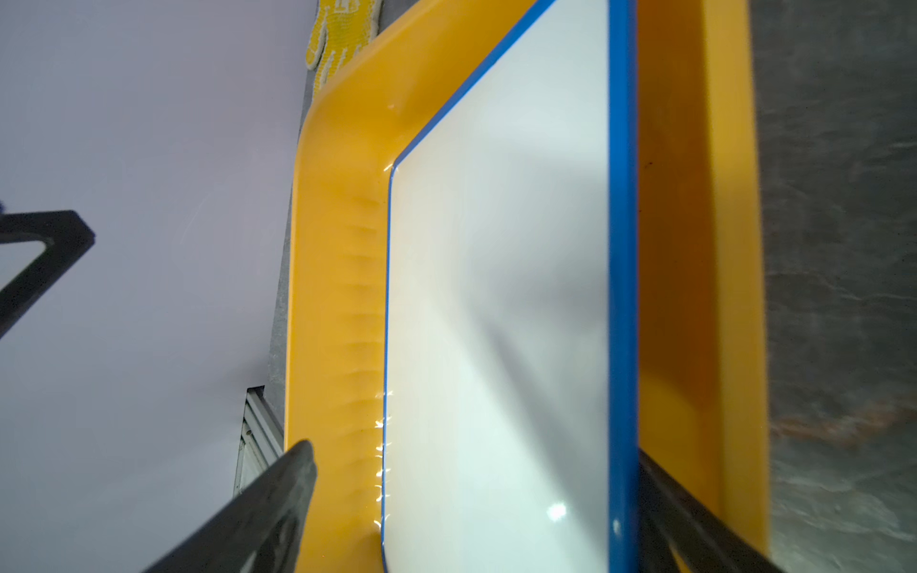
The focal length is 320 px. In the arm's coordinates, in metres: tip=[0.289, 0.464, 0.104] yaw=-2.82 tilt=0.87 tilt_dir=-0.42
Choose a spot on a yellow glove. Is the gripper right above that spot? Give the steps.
Yellow glove: at (345, 28)
Where the gripper would land: (516, 433)
Offset right in the image ≈ -0.219 m
Offset up in the image ≈ 0.298 m
Image right, in the arm's axes = (cos(yaw), sin(yaw)) = (cos(-2.82), sin(-2.82)) = (-0.949, -0.316)
Image up, in the arm's axes = (-sin(yaw), cos(yaw)) = (0.316, -0.949)
Move = offset right * image right + offset up * image up = -0.219 * (-0.949, -0.316) + 0.298 * (0.316, -0.949) = (0.302, -0.214) m
Goal = tip + move = (0.289, 0.464) + (0.302, -0.214) = (0.591, 0.250) m
Length of the move = sqrt(0.302^2 + (-0.214)^2) = 0.370 m
Lined up (within 0.02 m)? 0.370 >= 0.02, so no
